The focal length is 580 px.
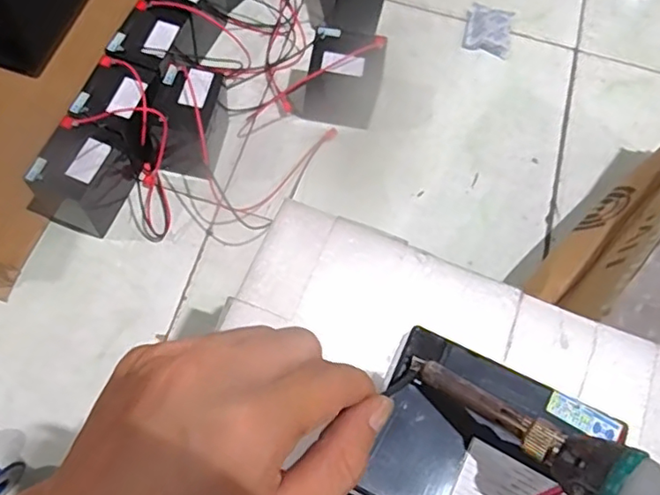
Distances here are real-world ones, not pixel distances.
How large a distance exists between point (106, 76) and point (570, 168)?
58.9 centimetres

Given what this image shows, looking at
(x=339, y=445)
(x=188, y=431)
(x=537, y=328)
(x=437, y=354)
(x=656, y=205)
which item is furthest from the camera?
(x=656, y=205)

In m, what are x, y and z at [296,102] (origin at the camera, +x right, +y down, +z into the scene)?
(-0.047, -0.195, 0.774)

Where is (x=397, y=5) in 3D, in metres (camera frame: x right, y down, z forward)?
(0.097, -0.354, 0.854)

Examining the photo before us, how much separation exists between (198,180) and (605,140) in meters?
0.540

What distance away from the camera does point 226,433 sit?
0.505 ft

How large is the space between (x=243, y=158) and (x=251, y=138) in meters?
0.031

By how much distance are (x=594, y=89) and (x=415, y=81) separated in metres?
0.252

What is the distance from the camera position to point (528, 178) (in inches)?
30.13

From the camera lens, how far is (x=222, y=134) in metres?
0.742

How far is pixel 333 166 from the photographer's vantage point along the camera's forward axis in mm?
744

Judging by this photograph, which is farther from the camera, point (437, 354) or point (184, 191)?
point (184, 191)

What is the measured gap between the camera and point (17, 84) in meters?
0.717

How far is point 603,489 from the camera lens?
6.73 inches

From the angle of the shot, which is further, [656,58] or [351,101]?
[656,58]

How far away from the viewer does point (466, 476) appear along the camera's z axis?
21.7 cm

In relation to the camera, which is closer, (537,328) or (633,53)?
(537,328)

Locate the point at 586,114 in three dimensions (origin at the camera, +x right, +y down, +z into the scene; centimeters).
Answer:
(34.5, -18.1, 81.4)

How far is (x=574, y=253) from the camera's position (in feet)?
2.075

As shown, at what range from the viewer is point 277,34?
2.652ft

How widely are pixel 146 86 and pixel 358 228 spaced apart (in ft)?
1.320

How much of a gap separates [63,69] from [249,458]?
2.438 feet

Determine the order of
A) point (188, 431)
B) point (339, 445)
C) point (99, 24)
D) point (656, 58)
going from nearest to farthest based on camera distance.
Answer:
point (188, 431), point (339, 445), point (99, 24), point (656, 58)
